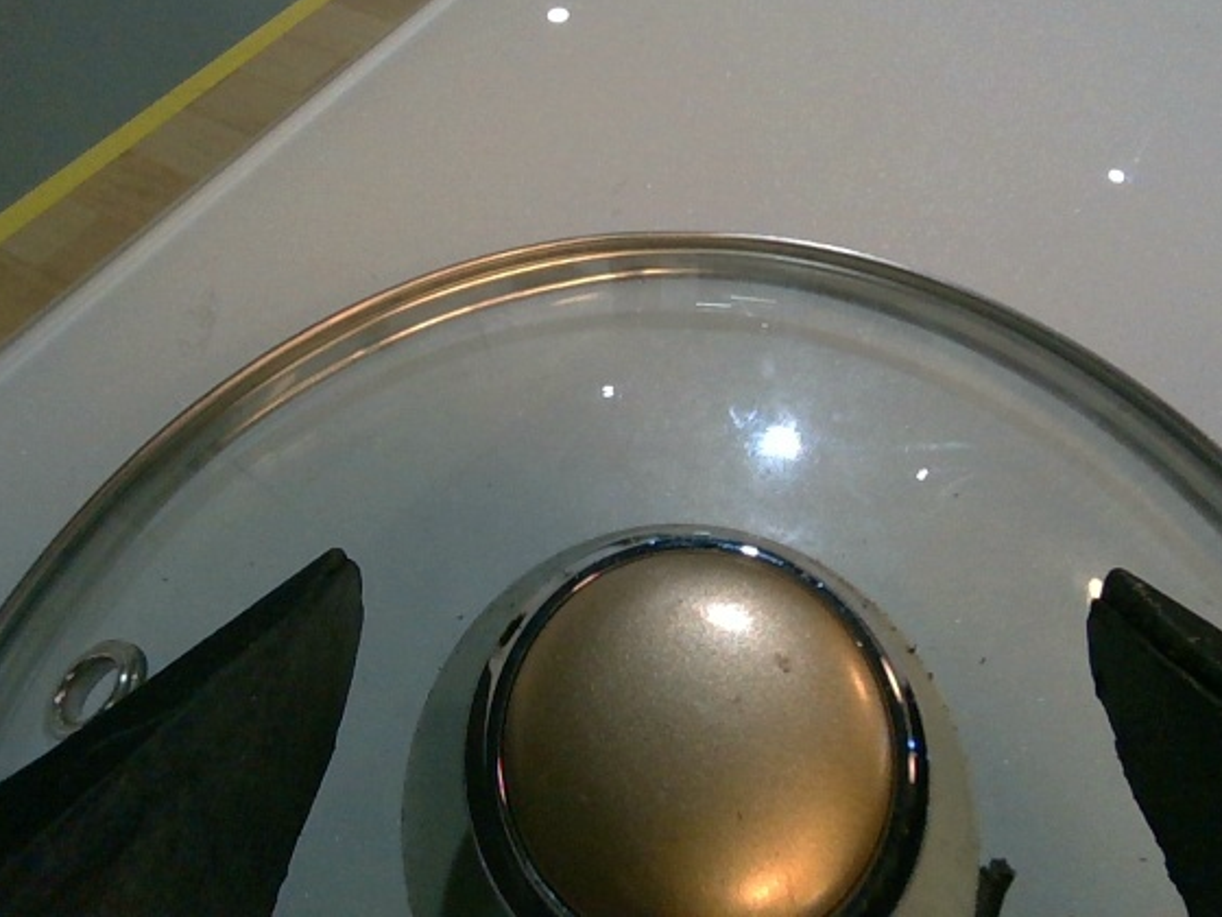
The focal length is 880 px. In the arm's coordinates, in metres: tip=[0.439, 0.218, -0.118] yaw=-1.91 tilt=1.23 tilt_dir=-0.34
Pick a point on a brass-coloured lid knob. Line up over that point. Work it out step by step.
Brass-coloured lid knob: pixel (699, 745)
Where the gripper would land: (718, 588)
Error right in the picture ~ -0.004 m
Error up in the picture ~ -0.023 m
Picture right, in the arm's axes = (cos(yaw), sin(yaw)) = (cos(-1.91), sin(-1.91)) = (-0.333, -0.943)
Picture up, in the arm's axes = (-sin(yaw), cos(yaw)) = (0.943, -0.333)
Move = error right * picture right + error up * picture up = -0.004 * (-0.333, -0.943) + (-0.023) * (0.943, -0.333) = (-0.020, 0.011) m
Goal = tip + move = (0.439, 0.218) + (-0.020, 0.011) = (0.419, 0.229) m
Distance to move = sqrt((-0.020)**2 + 0.011**2) = 0.023 m
Lined up to begin with (within 0.02 m)? 0.023 >= 0.02, so no
